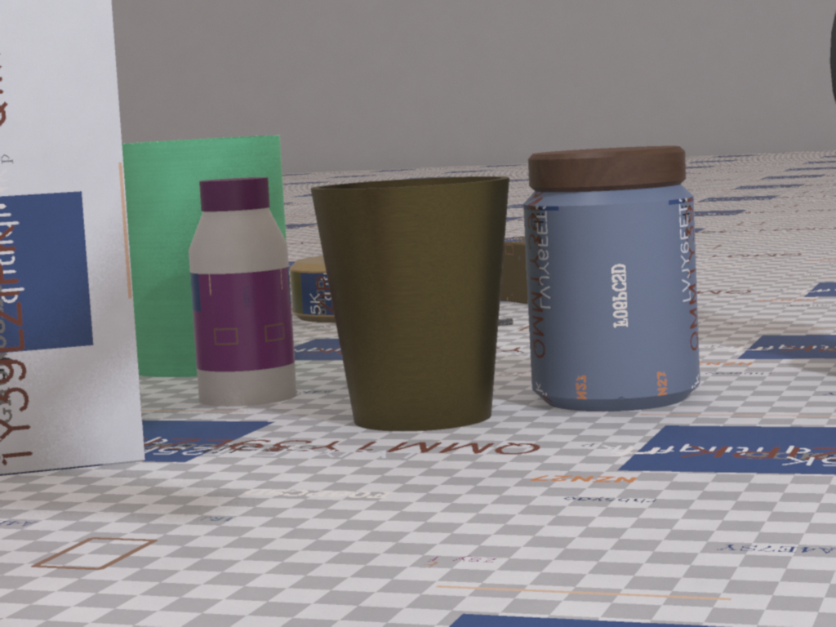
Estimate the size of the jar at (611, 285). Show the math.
True size ≈ 10.2 cm
Endpoints: (606, 148), (617, 410)
Apparent size = √((617 - 606)² + (410 - 148)²) = 262 px
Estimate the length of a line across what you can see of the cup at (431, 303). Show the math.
True size ≈ 6.4 cm
Endpoints: (333, 309), (499, 300)
Apparent size = √((499 - 333)² + (309 - 300)²) = 166 px
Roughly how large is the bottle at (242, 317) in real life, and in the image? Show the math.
True size ≈ 9.7 cm
Endpoints: (233, 178), (248, 405)
Apparent size = √((248 - 233)² + (405 - 178)²) = 227 px
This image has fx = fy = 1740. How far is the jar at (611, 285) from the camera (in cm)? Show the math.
Depth = focal length × true size / apparent size = 1740 × 10.2 / 262 = 67.7 cm
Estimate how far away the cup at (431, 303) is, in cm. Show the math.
Depth = focal length × true size / apparent size = 1740 × 6.4 / 166 = 67.1 cm
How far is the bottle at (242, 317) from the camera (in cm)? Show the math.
Depth = focal length × true size / apparent size = 1740 × 9.7 / 227 = 74.4 cm
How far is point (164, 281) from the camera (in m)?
0.84
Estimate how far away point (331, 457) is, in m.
0.62
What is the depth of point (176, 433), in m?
0.69
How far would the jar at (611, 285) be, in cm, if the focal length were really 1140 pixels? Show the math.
Depth = focal length × true size / apparent size = 1140 × 10.2 / 262 = 44.4 cm
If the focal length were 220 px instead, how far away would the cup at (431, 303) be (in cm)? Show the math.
Depth = focal length × true size / apparent size = 220 × 6.4 / 166 = 8.5 cm
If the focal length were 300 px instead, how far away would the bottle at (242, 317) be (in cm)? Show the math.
Depth = focal length × true size / apparent size = 300 × 9.7 / 227 = 12.8 cm
